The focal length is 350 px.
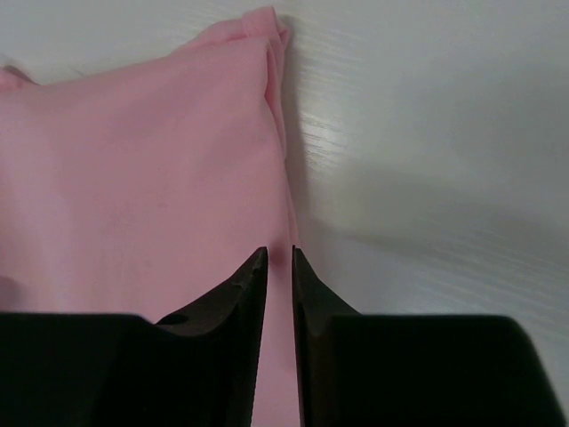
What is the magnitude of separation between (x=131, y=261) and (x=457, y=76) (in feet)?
0.587

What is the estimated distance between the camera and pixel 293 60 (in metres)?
0.163

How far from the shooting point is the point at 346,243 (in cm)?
17.7

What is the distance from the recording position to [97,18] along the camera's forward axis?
18.3 centimetres

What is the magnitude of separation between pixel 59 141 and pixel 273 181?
11.5cm

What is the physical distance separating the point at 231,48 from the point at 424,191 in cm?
10.7

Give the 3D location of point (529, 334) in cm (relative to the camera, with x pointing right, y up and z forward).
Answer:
(11.3, -5.9, 16.5)

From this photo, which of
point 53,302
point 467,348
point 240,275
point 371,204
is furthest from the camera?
point 53,302

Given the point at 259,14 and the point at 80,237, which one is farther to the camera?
the point at 80,237

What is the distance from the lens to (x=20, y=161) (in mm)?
187

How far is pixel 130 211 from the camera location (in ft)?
0.574

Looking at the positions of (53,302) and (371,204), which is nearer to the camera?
(371,204)

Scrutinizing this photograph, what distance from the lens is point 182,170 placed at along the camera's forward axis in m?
0.162

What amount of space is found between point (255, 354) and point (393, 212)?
0.096m

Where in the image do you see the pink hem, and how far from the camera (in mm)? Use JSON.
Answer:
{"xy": [279, 294], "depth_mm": 162}

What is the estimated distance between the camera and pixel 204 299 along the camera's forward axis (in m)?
0.092

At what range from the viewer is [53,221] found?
18.9cm

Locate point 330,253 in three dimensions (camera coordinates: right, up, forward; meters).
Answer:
(0.019, -0.022, 0.180)
